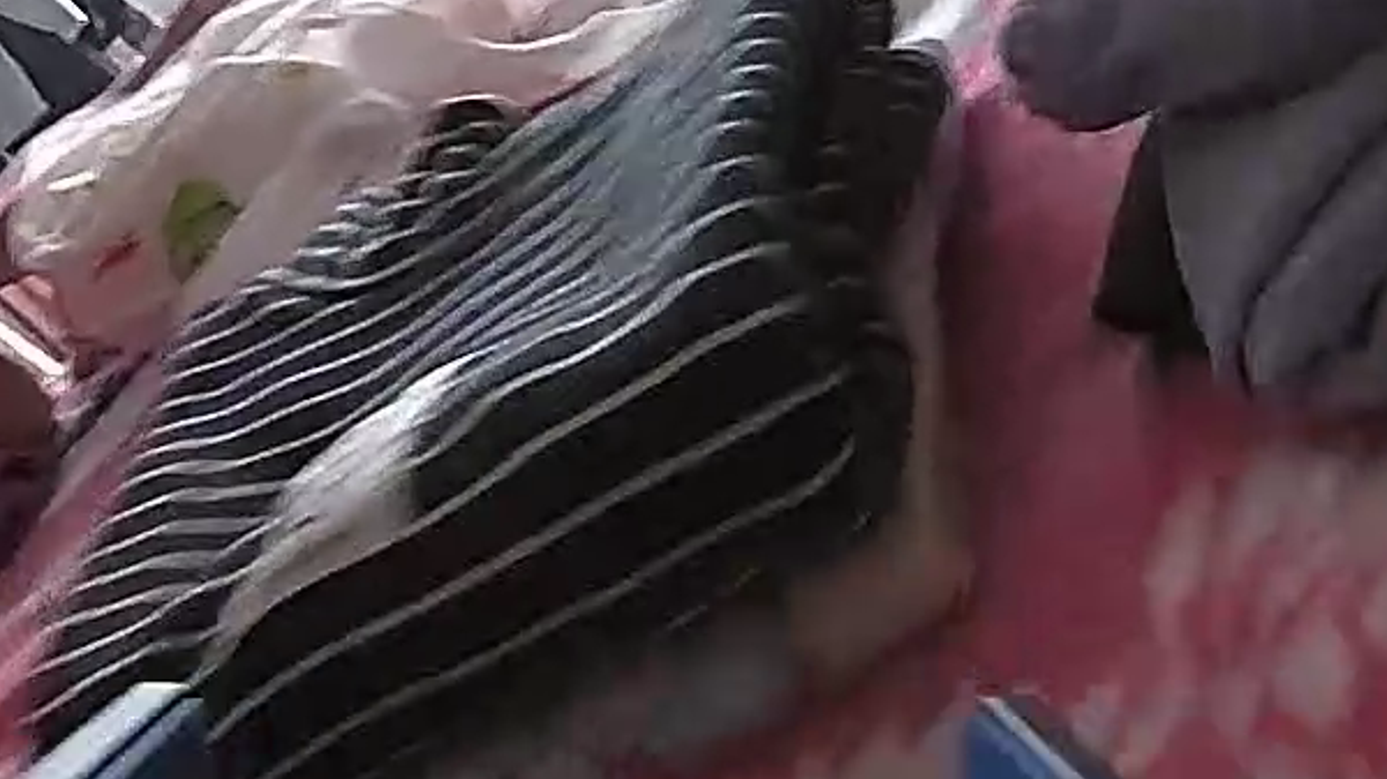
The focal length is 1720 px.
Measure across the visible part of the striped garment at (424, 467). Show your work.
Real size ≈ 20.4 cm
Edge pixels: (41, 710), (929, 147)
Size in the image = √((929 − 41)² + (710 − 147)²) = 1051 px
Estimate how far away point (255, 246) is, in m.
0.643
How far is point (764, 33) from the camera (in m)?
0.311
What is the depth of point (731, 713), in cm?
27.0
